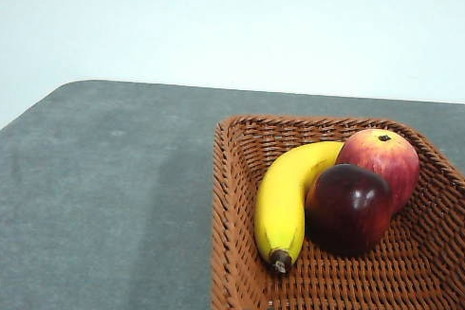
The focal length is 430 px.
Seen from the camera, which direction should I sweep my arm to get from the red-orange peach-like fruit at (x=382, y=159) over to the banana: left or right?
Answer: Left
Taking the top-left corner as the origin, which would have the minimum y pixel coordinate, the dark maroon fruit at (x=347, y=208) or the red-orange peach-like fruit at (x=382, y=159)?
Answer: The red-orange peach-like fruit
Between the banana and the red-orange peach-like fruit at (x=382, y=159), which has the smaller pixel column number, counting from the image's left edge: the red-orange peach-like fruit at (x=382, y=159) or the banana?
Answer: The banana
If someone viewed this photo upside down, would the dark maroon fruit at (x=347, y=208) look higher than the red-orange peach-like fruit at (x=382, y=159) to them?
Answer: Yes
